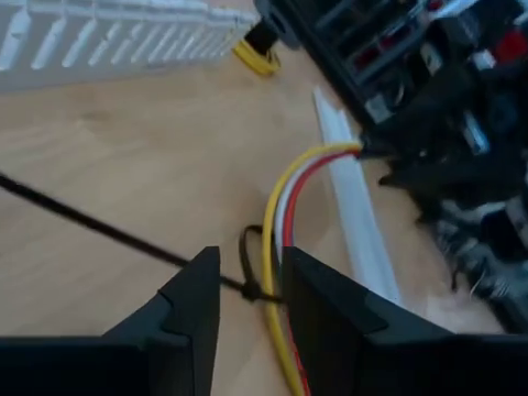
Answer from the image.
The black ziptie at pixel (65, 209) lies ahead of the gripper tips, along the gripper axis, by 0.4 in.
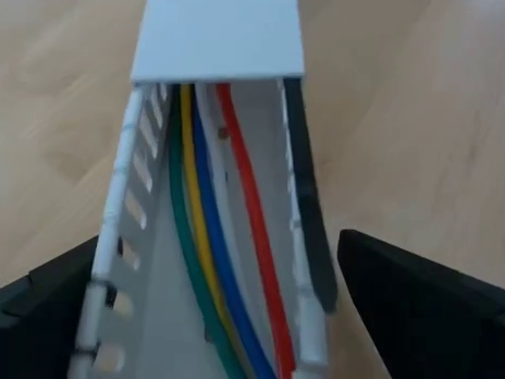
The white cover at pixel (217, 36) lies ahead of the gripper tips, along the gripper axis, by 0.7 in.
